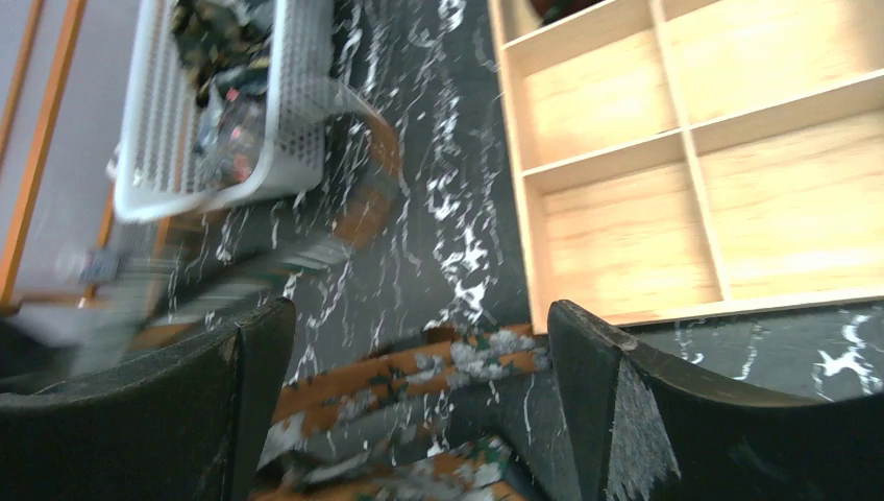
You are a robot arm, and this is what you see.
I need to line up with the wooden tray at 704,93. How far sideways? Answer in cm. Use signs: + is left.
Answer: -19.4
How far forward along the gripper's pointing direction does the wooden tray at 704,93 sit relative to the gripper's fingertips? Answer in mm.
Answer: 204
